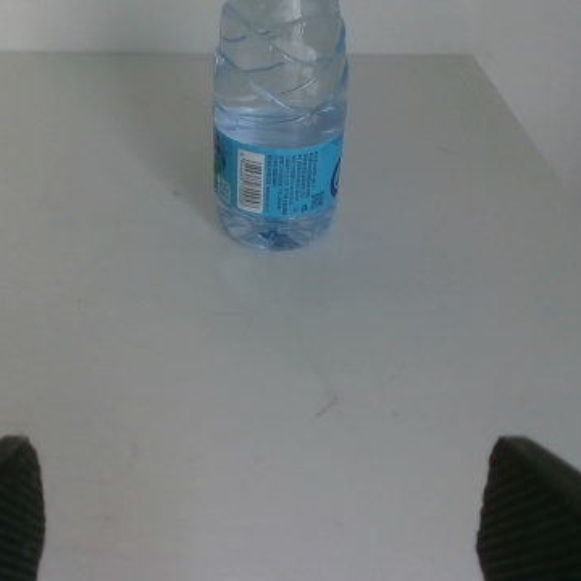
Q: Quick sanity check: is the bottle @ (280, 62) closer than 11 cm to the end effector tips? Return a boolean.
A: False
